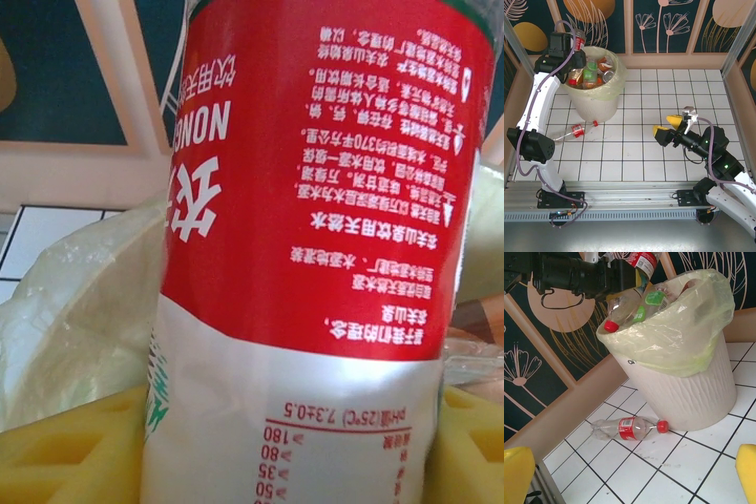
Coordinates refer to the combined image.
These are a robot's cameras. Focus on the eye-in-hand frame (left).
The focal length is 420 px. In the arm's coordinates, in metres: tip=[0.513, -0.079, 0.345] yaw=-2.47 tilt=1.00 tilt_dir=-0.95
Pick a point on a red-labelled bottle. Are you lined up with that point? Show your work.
Red-labelled bottle: at (317, 209)
Going straight down, the gripper lands at: (279, 405)
Offset right in the picture ≈ 0.001 m
Offset up in the picture ≈ 0.016 m
Picture right, in the arm's axes = (cos(yaw), sin(yaw)) = (cos(-2.47), sin(-2.47)) = (-0.783, -0.622)
Picture up, in the arm's axes = (-sin(yaw), cos(yaw)) = (0.622, -0.783)
Move = offset right * picture right + offset up * picture up = 0.001 * (-0.783, -0.622) + 0.016 * (0.622, -0.783) = (0.009, -0.013) m
Target = tip + move = (0.513, -0.079) + (0.009, -0.013) = (0.522, -0.092) m
Distance to move = sqrt(0.009^2 + (-0.013)^2) = 0.016 m
Lined up (within 0.02 m)? 0.016 < 0.02, so yes
